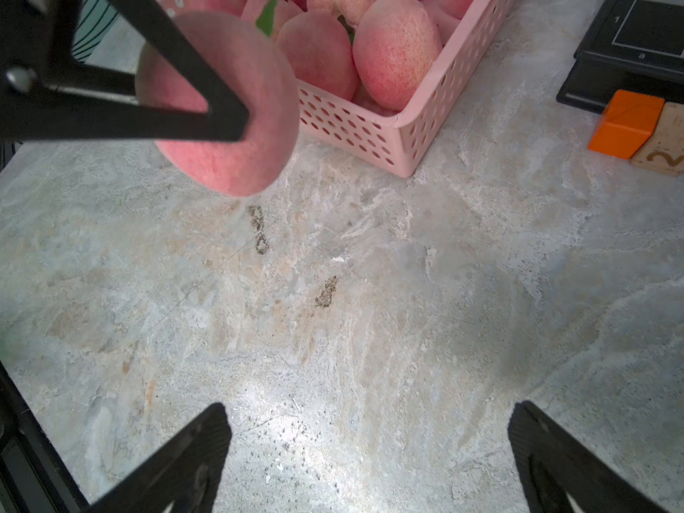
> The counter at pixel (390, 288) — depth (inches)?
Approximately 9.3 in
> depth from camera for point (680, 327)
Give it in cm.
Approximately 16.9 cm
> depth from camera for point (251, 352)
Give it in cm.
Approximately 26.2 cm
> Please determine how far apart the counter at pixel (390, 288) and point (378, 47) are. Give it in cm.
Approximately 17.9 cm
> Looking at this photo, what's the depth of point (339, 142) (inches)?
Approximately 10.7 in
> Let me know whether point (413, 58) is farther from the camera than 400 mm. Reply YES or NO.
NO
